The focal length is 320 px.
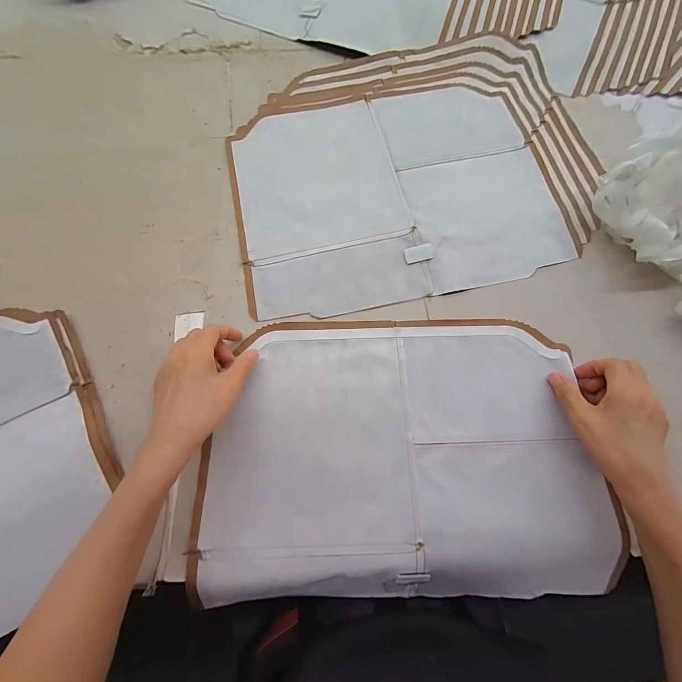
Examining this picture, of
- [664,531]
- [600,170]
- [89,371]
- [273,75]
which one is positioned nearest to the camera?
[664,531]

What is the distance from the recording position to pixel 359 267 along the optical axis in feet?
1.239

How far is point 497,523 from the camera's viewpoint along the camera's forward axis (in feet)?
1.029

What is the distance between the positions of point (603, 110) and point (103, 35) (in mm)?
793

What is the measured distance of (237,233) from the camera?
1.337 ft

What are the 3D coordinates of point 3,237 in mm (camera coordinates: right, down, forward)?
(-424, -130, 398)

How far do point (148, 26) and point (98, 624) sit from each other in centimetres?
77.6

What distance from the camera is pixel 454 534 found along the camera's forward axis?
30.7cm

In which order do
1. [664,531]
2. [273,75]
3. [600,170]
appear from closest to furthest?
[664,531], [600,170], [273,75]

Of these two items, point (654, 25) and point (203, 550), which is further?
point (654, 25)

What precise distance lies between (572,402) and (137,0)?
877 mm

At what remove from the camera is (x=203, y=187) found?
43.0 cm

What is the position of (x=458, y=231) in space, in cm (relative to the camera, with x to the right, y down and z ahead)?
(14.7, -13.6, 39.7)

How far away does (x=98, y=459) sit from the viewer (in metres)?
0.317

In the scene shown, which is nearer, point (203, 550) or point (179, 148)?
point (203, 550)

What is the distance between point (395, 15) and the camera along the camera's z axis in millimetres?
512

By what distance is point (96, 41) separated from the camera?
49.9 centimetres

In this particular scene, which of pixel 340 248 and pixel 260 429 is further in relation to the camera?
pixel 340 248

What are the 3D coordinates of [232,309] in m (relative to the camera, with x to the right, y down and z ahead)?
(-0.130, -0.038, 0.379)

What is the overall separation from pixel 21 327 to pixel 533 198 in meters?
0.649

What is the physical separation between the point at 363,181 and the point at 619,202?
1.009 feet

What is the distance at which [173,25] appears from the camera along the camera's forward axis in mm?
514

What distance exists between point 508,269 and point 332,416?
283 millimetres
